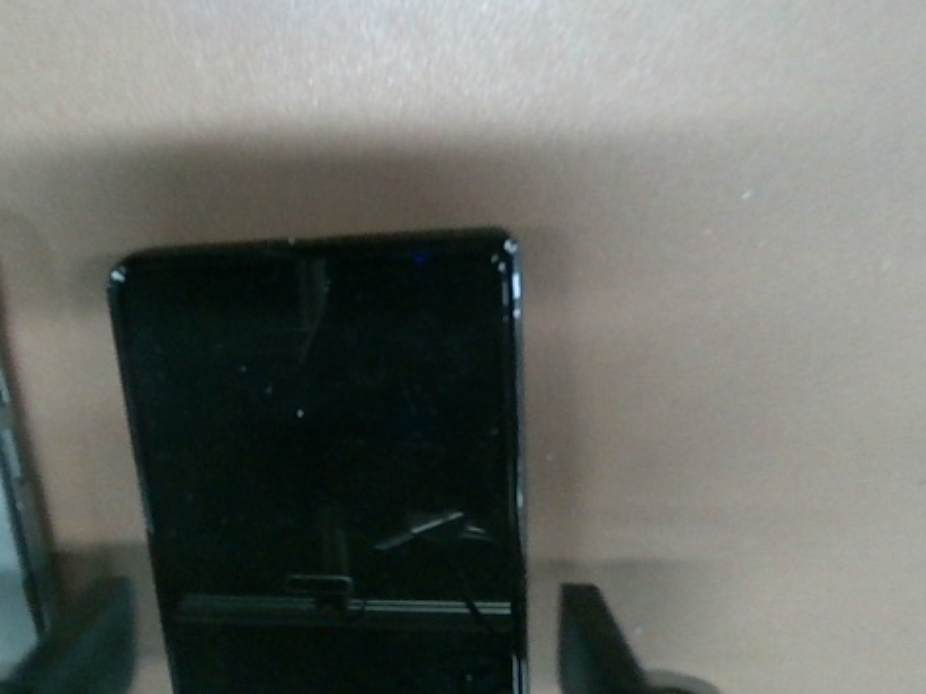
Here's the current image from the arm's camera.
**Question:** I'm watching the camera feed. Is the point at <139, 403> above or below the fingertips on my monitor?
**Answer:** above

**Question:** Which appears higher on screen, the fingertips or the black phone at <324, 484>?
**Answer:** the black phone at <324, 484>

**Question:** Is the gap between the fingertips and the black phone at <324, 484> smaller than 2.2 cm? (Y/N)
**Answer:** N

